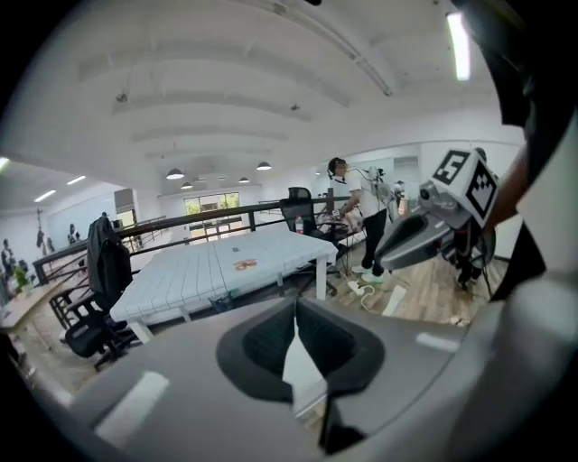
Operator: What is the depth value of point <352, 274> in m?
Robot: ~1.65 meters
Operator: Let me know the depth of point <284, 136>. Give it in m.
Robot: ~4.40 meters
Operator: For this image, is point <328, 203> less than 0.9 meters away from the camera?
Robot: No
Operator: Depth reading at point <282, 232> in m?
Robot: ~1.22 meters
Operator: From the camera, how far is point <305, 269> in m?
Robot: ~1.71 meters
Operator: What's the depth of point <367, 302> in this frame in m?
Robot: ~1.16 meters
